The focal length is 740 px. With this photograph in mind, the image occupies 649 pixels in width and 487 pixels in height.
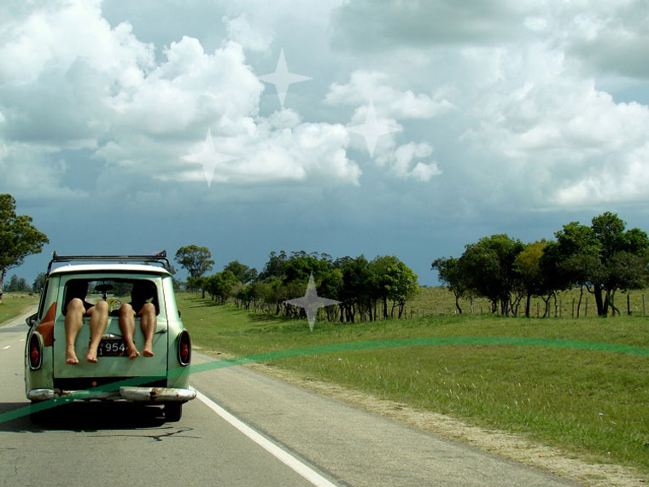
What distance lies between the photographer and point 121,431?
9960mm

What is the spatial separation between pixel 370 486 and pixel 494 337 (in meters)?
32.5

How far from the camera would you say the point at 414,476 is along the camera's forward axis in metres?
7.24

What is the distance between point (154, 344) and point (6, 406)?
402 cm

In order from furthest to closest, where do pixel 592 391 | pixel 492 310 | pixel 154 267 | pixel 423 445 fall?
pixel 492 310 > pixel 592 391 > pixel 154 267 > pixel 423 445

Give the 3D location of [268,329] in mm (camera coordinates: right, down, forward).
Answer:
(-4706, 7262, 62590)

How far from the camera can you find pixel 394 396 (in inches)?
564

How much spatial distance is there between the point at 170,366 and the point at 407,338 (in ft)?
111

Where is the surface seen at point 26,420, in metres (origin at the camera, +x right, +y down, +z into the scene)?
(-4.31, 2.56, 10.73)

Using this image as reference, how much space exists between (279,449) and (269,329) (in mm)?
54234

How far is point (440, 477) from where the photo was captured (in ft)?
23.7

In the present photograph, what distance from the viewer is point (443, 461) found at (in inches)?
314

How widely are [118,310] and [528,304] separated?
58.4 metres

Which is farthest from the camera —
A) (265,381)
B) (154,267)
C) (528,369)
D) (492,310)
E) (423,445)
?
(492,310)

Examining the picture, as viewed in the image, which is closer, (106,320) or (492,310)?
(106,320)

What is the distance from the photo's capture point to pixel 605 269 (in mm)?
56278

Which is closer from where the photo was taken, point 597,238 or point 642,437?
point 642,437

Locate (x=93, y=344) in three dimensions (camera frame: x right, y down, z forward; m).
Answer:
(-2.98, 1.31, 9.60)

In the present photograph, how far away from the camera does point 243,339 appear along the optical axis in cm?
4274

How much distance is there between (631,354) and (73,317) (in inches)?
891

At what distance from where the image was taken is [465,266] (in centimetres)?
7123

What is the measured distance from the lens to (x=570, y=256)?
2369 inches

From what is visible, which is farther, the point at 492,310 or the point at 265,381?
the point at 492,310
